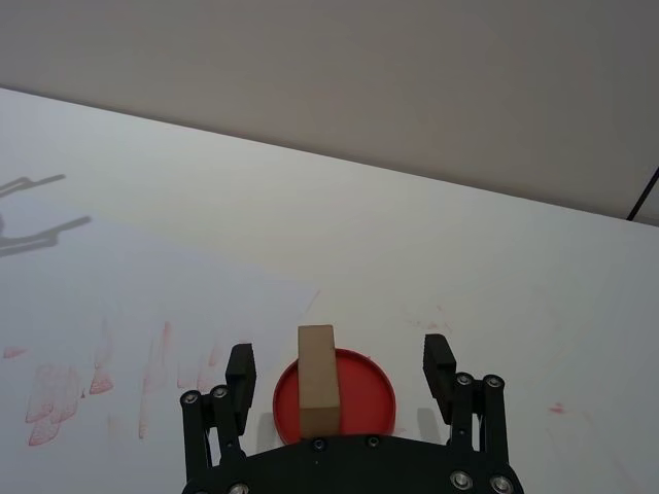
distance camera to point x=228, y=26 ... 392 mm
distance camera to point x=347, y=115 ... 406 mm
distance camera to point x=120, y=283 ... 283 mm
